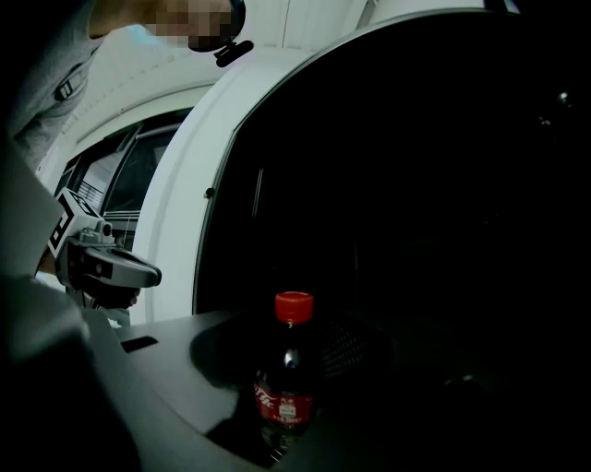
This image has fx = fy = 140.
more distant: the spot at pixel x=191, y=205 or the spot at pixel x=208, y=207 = The spot at pixel x=191, y=205
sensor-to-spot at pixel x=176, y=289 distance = 33 centimetres
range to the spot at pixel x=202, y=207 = 40 centimetres
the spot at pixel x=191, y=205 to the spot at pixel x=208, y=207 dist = 40 centimetres
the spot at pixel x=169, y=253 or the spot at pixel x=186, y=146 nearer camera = The spot at pixel x=169, y=253
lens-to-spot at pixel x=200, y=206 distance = 40 centimetres
